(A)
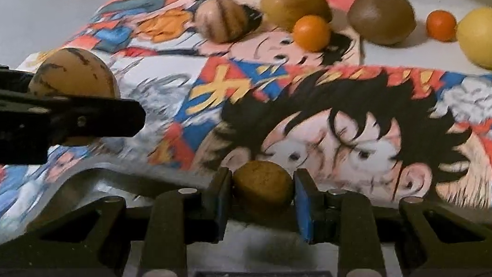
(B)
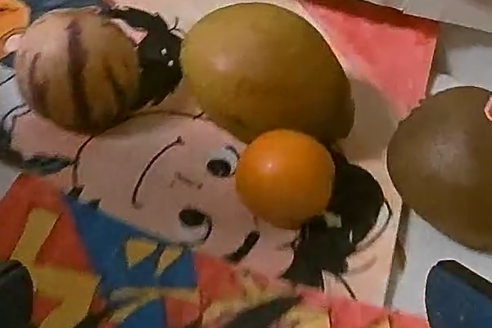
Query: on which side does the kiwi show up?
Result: right
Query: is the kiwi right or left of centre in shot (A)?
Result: right
